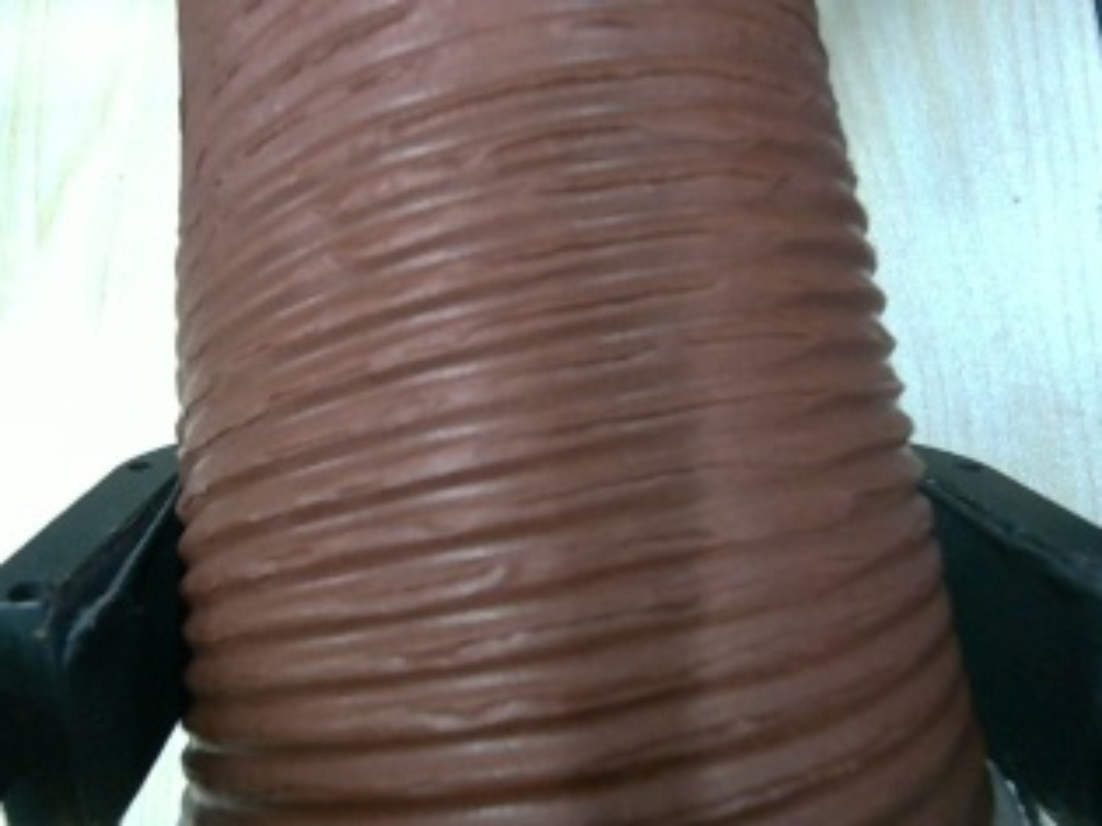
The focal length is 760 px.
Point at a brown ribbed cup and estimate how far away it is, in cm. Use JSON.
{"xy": [564, 575], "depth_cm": 5.2}
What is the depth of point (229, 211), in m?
0.06
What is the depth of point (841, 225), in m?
0.07
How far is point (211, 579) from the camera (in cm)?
6.5
